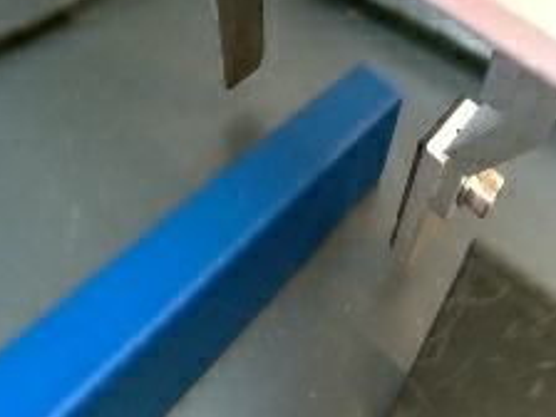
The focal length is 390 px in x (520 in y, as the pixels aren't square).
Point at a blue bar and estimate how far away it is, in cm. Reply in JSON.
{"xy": [63, 405], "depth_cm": 7.7}
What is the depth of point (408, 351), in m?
0.124
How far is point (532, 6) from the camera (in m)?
0.059
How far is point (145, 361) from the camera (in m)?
0.088
